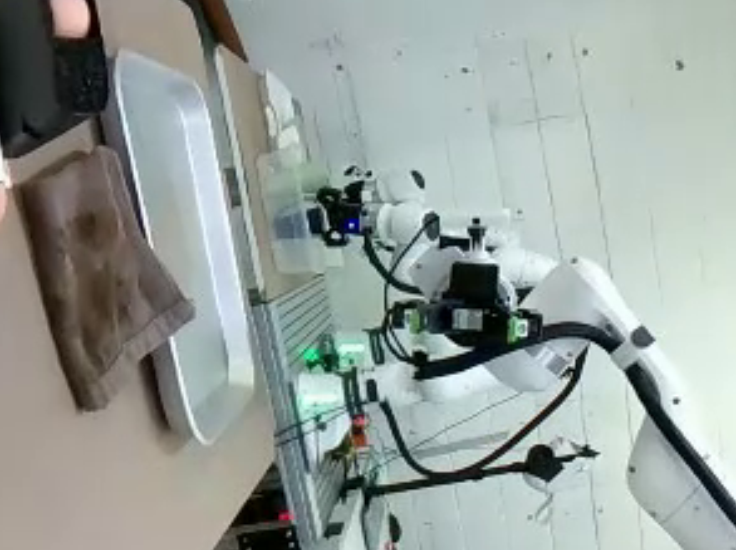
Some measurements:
How far is the surface at 252,516 from where the picture was taken? 2.18 meters
Depth to the surface at 501,66, please. 3.78 meters
Would you say the surface at 729,164 sits under 1.8 meters away from the camera? (yes/no) no
How far off is the surface at 310,189 from whoever took this picture? 2.28 meters
Give me the range from the camera to the surface at 558,121. 3.79 meters
